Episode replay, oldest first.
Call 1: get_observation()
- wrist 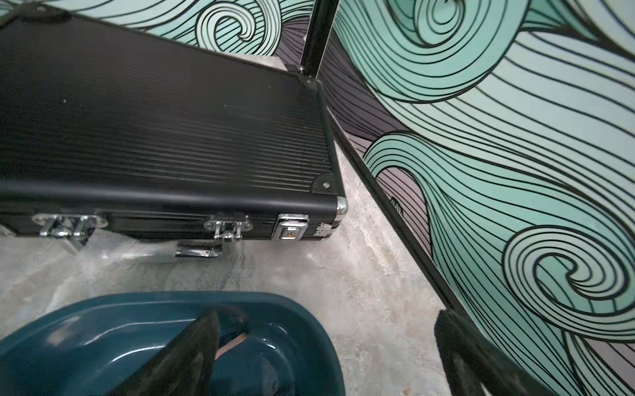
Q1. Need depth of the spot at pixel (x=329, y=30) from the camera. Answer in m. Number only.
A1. 0.441

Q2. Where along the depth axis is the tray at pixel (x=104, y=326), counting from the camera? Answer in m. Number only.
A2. 0.135

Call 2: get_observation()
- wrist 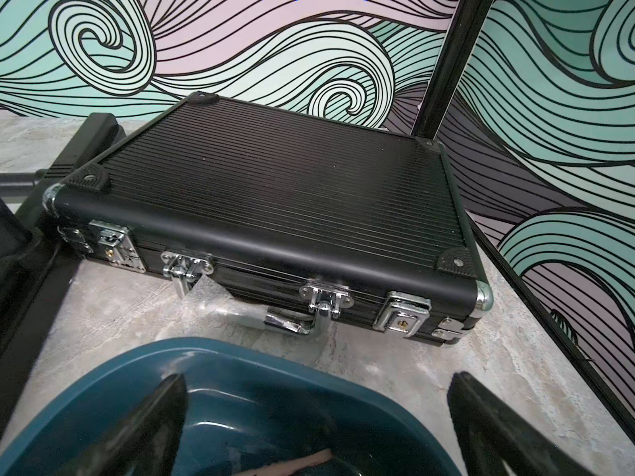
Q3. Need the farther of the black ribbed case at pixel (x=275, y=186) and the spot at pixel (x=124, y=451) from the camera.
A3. black ribbed case at pixel (x=275, y=186)

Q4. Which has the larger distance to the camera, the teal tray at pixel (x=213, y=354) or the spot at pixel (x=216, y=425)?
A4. spot at pixel (x=216, y=425)

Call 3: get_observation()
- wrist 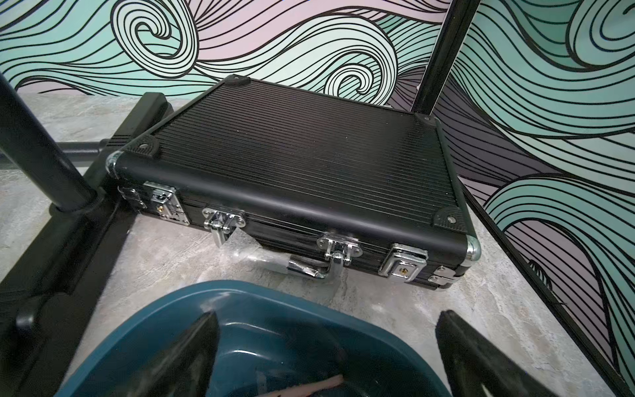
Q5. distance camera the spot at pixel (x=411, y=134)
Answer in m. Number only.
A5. 0.263

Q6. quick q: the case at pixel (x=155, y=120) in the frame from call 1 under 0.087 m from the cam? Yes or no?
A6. No

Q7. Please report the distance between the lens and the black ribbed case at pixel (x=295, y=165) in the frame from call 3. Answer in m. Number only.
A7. 0.202

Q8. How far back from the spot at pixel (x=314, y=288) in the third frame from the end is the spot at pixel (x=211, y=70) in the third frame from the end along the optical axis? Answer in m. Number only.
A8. 0.034

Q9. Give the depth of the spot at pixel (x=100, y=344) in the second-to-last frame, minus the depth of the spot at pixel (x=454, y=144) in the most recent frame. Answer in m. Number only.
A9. -0.244

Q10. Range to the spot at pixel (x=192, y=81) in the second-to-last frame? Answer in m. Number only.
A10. 0.391

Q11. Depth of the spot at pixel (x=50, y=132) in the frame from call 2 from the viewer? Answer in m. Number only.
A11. 0.335

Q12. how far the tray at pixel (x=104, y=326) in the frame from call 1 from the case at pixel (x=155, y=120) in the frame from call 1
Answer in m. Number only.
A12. 0.145

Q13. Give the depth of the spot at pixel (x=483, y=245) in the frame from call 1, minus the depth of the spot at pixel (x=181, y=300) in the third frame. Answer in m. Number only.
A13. 0.164

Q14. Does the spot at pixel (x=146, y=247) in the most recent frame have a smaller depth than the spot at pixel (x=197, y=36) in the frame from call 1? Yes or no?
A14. Yes

